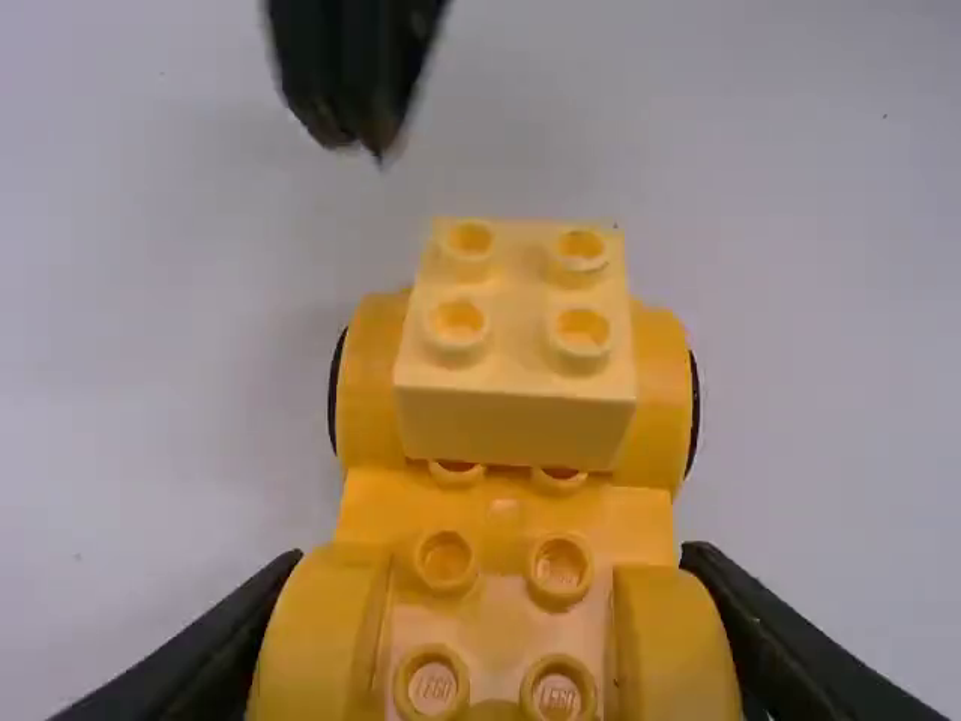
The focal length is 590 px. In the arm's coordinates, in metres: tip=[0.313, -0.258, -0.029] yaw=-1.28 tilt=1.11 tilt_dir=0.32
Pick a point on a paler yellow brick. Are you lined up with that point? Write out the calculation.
Paler yellow brick: at (514, 353)
Where the gripper would land if it went straight down: (496, 579)
Gap right in the image ≈ 0.004 m
Gap up in the image ≈ 0.018 m
Image right, in the arm's axes = (cos(yaw), sin(yaw)) = (cos(-1.28), sin(-1.28)) = (0.287, -0.958)
Image up, in the arm's axes = (-sin(yaw), cos(yaw)) = (0.958, 0.287)
Move = gap right × image right + gap up × image up = 0.004 × (0.287, -0.958) + 0.018 × (0.958, 0.287) = (0.018, 0.001) m
New position = tip + move = (0.313, -0.258) + (0.018, 0.001) = (0.331, -0.257) m
Length of the move = √(0.018² + 0.001²) = 0.018 m
Lined up (within 0.02 m)? 0.018 < 0.02, so yes
